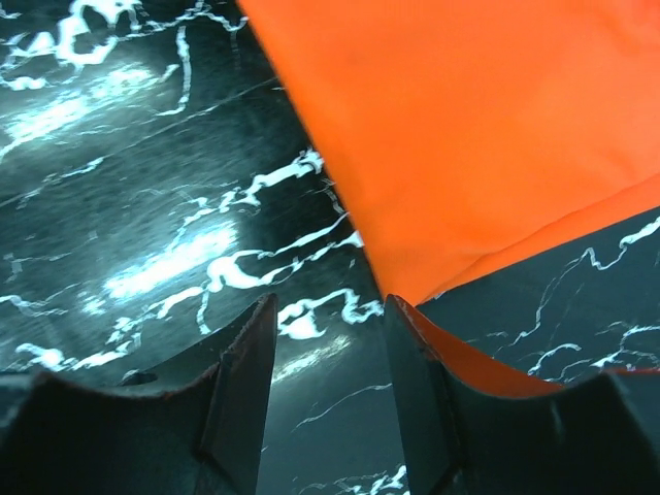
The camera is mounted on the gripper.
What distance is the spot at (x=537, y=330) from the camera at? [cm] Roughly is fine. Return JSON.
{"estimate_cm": 24}
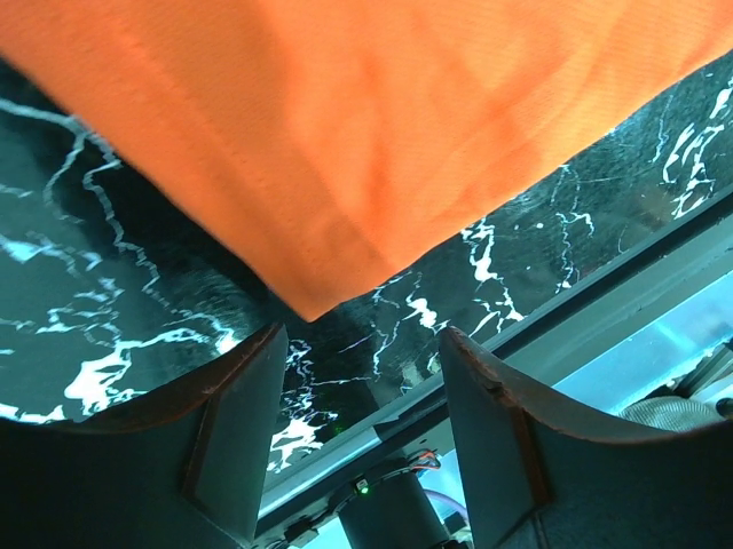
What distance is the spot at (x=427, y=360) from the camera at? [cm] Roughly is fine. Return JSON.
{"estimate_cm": 25}
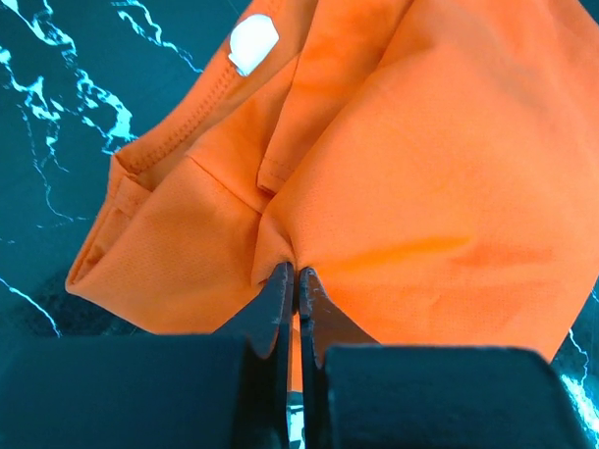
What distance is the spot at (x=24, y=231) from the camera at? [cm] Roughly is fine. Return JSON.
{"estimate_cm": 17}
